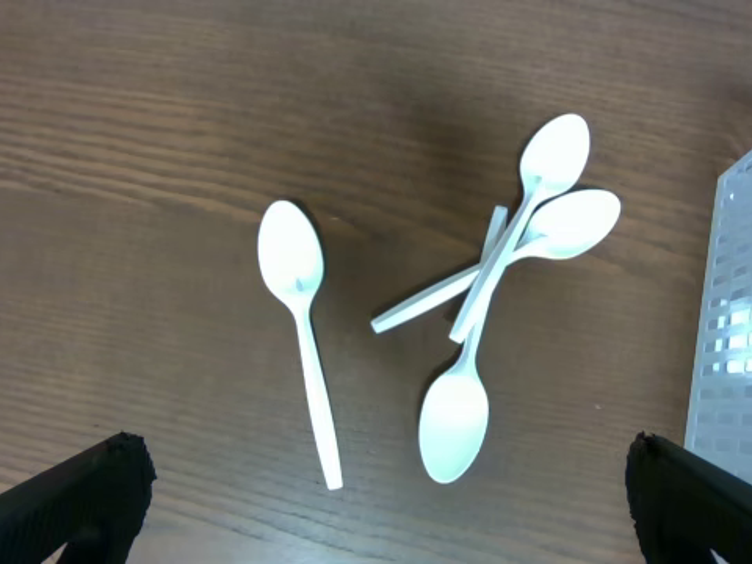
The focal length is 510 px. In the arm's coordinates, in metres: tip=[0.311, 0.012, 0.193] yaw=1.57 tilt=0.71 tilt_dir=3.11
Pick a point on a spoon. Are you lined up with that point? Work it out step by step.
Spoon: at (290, 256)
Where the gripper would land if it went straight down: (371, 432)
Gap right in the image ≈ -0.049 m
Gap up in the image ≈ 0.101 m
Image right, in the arm's axes = (cos(yaw), sin(yaw)) = (cos(1.57), sin(1.57)) = (0.001, 1.000)
Image up, in the arm's axes = (-sin(yaw), cos(yaw)) = (-1.000, 0.001)
Move = gap right * image right + gap up * image up = -0.049 * (0.001, 1.000) + 0.101 * (-1.000, 0.001) = (-0.101, -0.049) m
Goal = tip + move = (0.311, 0.012) + (-0.101, -0.049) = (0.210, -0.037) m
Distance to move = sqrt((-0.101)^2 + (-0.049)^2) = 0.112 m
Lined up (within 0.02 m)? 0.112 >= 0.02, so no
